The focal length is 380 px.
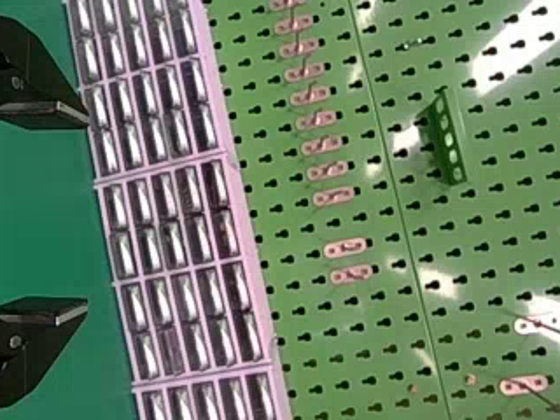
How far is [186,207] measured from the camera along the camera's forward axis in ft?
1.91

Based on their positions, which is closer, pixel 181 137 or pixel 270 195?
pixel 181 137

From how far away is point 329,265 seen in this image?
2.360 feet

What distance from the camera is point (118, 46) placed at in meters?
0.60

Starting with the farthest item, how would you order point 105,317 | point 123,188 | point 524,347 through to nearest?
point 524,347 > point 123,188 > point 105,317

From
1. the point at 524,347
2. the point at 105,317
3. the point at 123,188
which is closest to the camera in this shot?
the point at 105,317

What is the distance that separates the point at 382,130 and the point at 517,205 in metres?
0.27

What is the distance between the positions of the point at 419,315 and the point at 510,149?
0.34 m

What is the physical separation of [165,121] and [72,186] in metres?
0.17

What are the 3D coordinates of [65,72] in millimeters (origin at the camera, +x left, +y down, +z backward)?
(345, -222, -581)

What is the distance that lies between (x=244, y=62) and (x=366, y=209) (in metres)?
0.38

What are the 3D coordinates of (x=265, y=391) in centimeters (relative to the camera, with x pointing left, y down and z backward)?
(2.3, 27.4, -56.6)

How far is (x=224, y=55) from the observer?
0.75 m

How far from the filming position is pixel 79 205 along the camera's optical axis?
1.780 ft

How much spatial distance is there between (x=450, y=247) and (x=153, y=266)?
0.53 metres

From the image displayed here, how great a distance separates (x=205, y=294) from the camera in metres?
0.58

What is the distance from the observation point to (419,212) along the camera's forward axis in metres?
0.72

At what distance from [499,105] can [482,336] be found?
16.58 inches

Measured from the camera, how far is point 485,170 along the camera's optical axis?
2.345ft

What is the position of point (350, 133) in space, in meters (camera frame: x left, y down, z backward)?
(-0.132, -0.144, -0.731)

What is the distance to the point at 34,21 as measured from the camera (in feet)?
1.72

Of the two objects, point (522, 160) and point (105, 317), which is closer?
point (105, 317)

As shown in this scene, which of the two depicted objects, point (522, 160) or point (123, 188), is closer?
point (123, 188)
